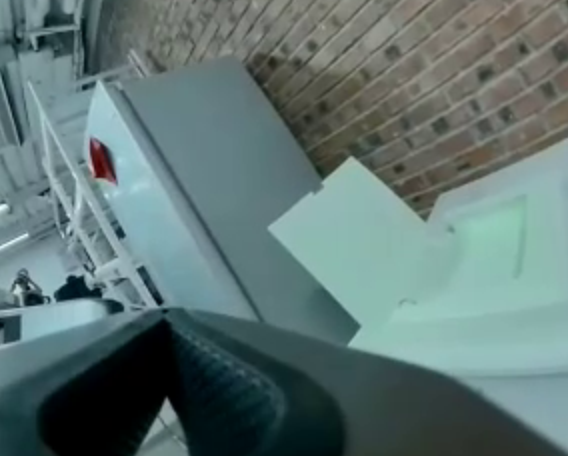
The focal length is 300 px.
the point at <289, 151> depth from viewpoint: 101 cm
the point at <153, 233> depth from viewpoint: 86 cm
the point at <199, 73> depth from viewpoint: 85 cm
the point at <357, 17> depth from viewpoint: 76 cm
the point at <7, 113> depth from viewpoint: 158 cm
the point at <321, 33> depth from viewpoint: 84 cm
